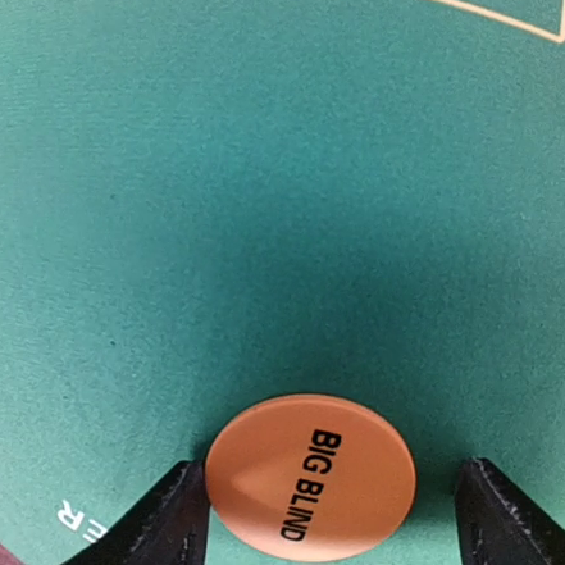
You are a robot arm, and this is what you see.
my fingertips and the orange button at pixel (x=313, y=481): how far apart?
8mm.
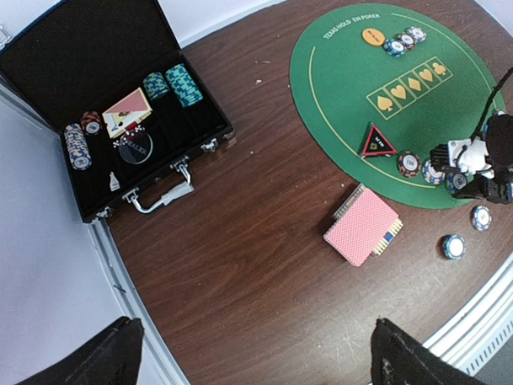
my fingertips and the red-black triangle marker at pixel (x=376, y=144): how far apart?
406mm.
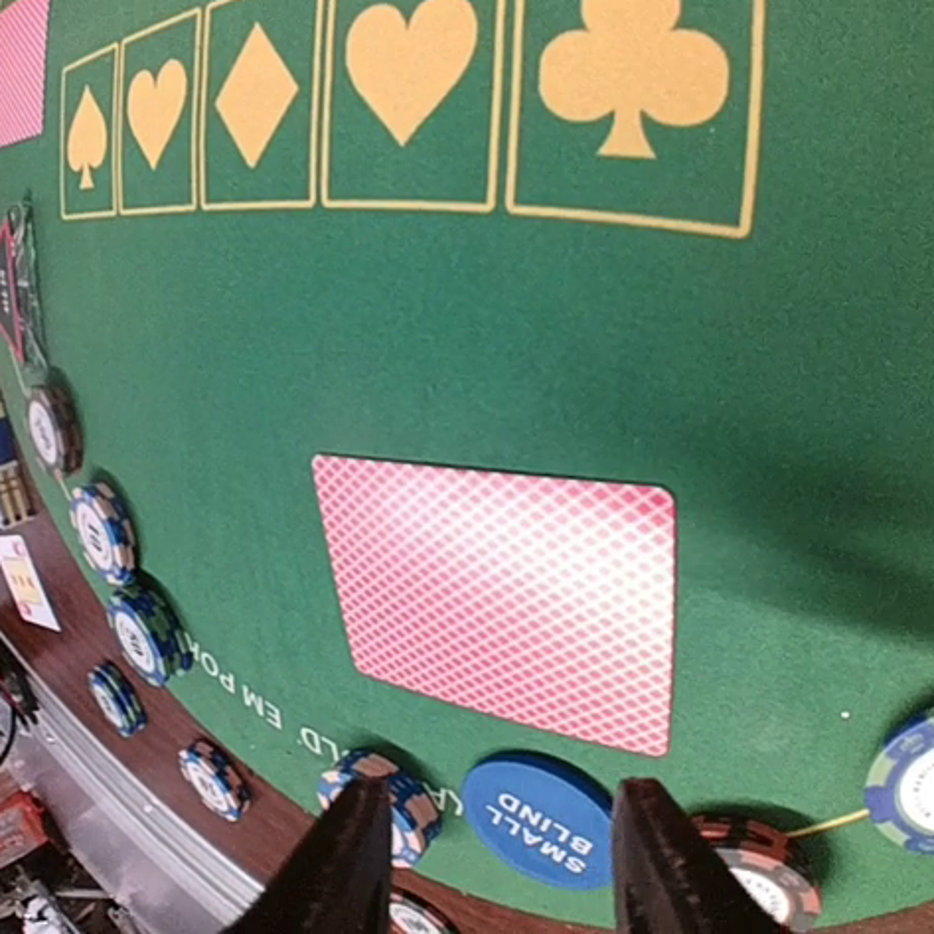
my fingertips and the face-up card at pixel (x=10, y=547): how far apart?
402mm.
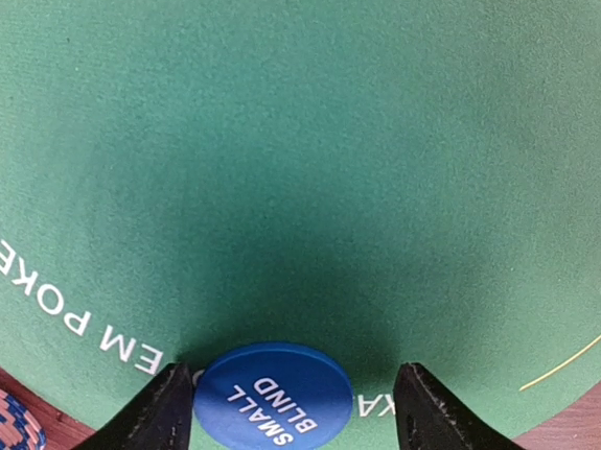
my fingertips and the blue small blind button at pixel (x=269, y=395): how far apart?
8mm.
